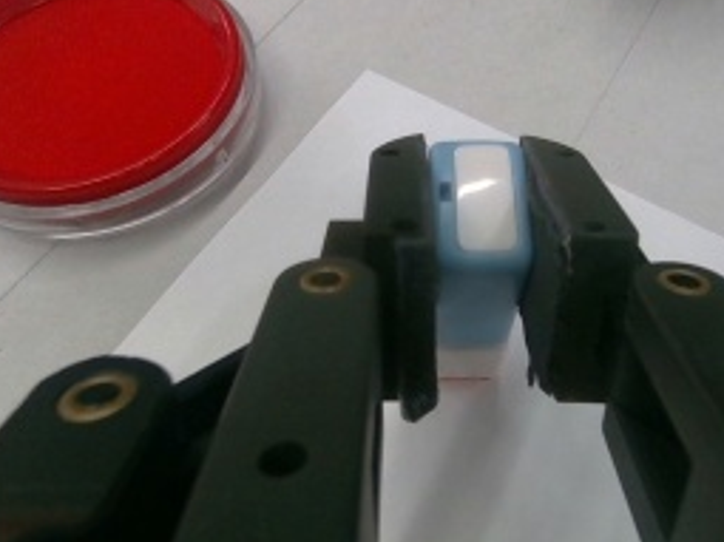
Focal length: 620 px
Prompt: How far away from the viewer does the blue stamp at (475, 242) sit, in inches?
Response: Approximately 3.7 in

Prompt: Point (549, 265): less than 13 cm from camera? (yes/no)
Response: Yes

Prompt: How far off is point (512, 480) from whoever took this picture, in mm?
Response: Approximately 117 mm

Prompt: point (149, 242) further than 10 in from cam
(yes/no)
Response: No

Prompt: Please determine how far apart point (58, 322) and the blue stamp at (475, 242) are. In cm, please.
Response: Approximately 9.6 cm

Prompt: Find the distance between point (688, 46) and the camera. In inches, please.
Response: Approximately 6.5 in

